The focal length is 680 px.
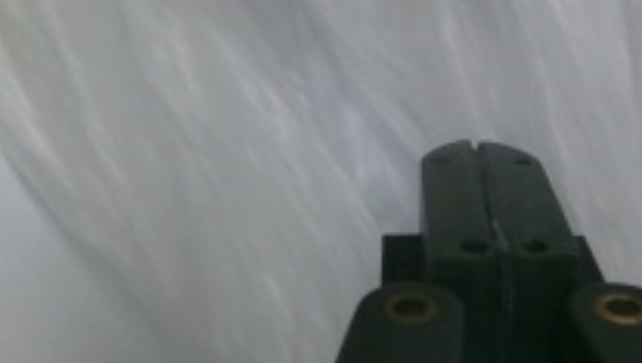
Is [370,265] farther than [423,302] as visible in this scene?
Yes

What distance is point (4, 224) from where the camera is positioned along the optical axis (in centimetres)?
14.2

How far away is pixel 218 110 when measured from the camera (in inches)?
5.64

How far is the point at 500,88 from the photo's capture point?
0.466ft

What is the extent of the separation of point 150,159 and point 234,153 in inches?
0.63

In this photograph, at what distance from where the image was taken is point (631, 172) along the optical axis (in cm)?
13.2

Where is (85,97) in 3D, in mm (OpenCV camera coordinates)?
(-47, -17, 144)

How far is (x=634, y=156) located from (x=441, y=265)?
0.08 m

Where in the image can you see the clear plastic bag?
(271, 144)

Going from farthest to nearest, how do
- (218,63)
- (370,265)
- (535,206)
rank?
1. (218,63)
2. (370,265)
3. (535,206)

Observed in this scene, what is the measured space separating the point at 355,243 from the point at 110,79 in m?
0.06

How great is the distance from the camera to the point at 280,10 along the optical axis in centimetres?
15.5

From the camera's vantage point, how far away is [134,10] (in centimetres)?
15.5

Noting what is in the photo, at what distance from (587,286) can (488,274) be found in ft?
0.04

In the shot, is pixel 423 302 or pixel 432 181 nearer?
pixel 423 302

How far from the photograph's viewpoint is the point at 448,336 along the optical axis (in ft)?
0.22

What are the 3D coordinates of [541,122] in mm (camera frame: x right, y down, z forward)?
(47, -12, 137)

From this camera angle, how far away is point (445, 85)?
0.14 metres
